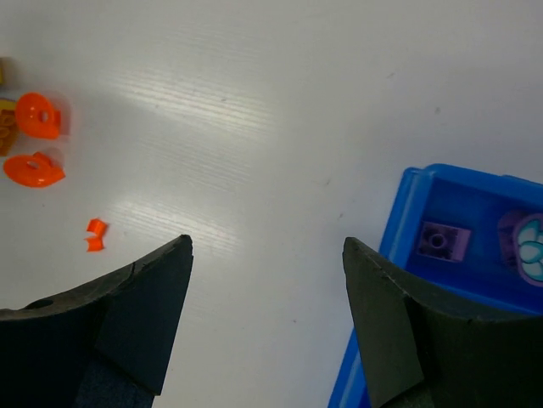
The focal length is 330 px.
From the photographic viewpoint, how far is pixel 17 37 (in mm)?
365

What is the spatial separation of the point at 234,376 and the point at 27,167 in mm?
332

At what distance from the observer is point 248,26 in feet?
1.058

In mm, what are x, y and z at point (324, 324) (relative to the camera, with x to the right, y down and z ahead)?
(49, 128, 350)

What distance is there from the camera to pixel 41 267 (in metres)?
0.400

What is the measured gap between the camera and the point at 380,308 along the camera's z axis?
9.3 cm

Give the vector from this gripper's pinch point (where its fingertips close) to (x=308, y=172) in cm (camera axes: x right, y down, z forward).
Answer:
(3.5, -4.8, 18.3)

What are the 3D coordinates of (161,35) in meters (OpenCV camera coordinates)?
(-0.119, -0.170, 0.338)

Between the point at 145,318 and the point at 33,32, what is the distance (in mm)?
411

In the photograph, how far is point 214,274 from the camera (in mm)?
363

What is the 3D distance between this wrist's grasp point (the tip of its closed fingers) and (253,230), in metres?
0.201

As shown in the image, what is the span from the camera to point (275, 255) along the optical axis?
13.73 inches

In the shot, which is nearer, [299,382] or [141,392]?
[141,392]

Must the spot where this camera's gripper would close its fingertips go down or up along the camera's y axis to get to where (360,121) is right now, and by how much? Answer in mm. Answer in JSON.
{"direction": "up", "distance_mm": 95}

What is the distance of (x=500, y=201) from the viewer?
11.73 inches

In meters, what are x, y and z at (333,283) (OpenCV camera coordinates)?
(0.056, 0.083, 0.343)

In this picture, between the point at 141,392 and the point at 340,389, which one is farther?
the point at 340,389

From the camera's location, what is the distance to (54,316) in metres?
0.063

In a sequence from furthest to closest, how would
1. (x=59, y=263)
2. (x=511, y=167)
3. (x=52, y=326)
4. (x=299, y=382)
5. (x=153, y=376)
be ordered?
(x=59, y=263) → (x=299, y=382) → (x=511, y=167) → (x=153, y=376) → (x=52, y=326)

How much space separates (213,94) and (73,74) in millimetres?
162

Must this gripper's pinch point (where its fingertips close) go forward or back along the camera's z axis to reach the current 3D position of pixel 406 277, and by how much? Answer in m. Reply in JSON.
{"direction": "back", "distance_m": 0.053}

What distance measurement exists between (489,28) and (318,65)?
152mm

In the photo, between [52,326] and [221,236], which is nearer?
[52,326]

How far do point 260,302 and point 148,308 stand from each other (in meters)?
0.268

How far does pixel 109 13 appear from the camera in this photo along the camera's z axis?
0.344 metres

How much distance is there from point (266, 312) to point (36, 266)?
287 millimetres

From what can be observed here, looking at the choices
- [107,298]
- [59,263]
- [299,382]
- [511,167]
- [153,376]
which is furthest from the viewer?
[59,263]
